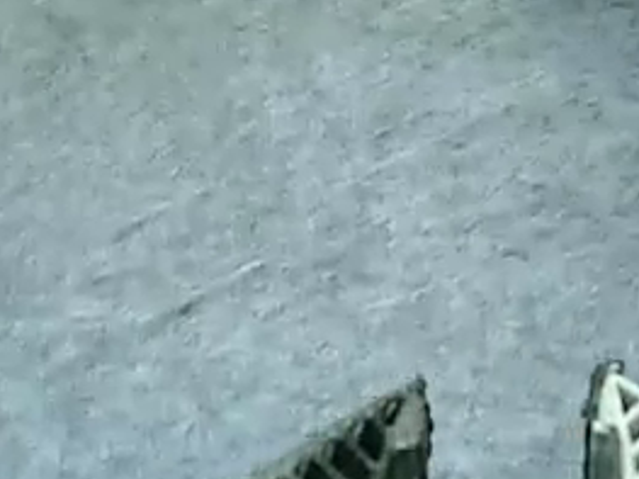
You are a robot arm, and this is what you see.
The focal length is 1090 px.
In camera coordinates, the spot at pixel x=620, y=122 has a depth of 23 centimeters.
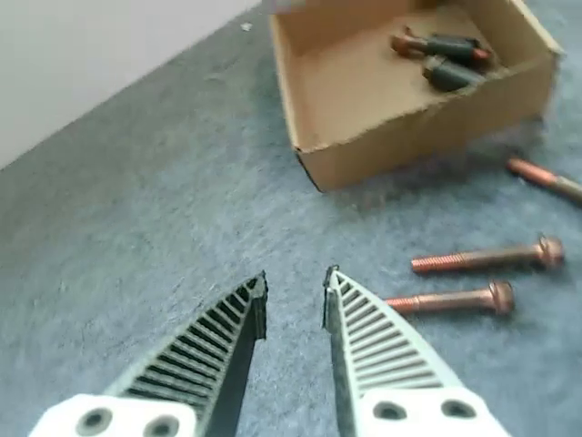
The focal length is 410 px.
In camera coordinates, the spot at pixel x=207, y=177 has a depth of 34 centimeters.
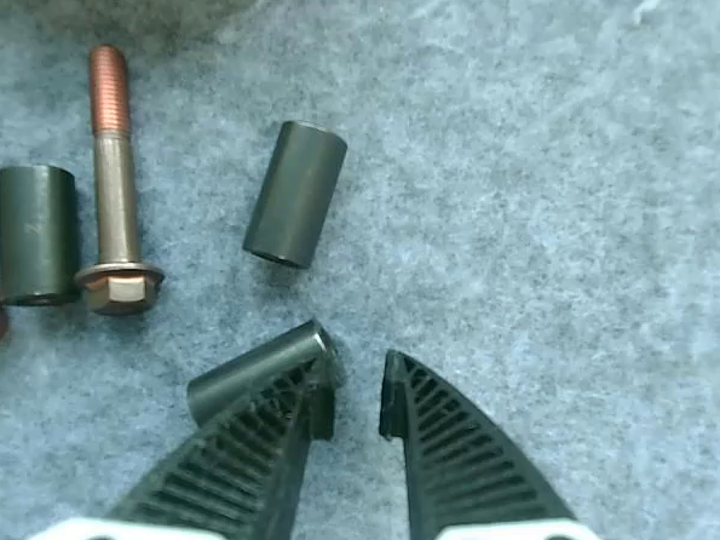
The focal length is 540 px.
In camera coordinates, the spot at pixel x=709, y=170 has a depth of 14 centimeters.
